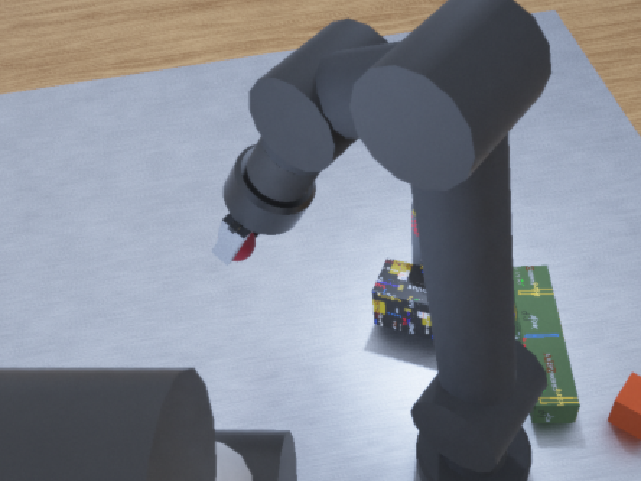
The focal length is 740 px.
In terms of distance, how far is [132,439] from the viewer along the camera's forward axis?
0.28m

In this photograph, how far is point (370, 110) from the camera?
18.43 inches

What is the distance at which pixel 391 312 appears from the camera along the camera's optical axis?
910 mm

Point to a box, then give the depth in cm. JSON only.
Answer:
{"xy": [544, 344], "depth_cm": 85.5}

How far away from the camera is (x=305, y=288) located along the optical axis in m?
0.99

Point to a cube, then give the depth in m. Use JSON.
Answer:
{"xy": [638, 406], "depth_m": 0.785}

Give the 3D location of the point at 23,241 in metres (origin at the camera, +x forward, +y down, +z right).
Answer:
(1.104, 0.002, -0.441)

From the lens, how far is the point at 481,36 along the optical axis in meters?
0.45

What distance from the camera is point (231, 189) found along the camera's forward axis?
719mm

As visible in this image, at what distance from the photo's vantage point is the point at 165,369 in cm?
33.4

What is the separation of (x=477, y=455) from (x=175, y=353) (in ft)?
1.39

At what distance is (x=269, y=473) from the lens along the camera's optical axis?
56.1 cm

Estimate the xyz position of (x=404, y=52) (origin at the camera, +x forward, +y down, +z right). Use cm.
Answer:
(44.0, -11.1, 5.0)
